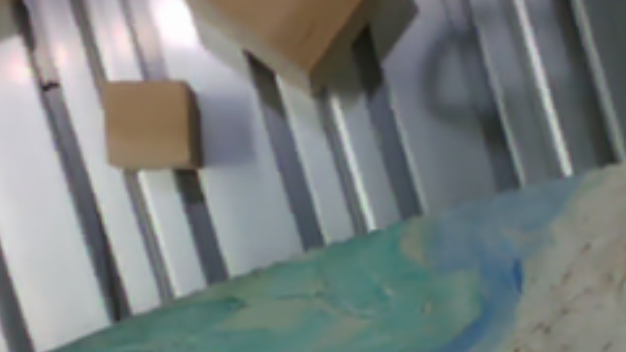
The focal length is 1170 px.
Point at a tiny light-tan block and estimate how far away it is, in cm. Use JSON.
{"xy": [152, 123], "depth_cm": 42.2}
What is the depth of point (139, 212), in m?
0.455
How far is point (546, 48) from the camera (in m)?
0.457
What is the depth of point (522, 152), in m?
0.458
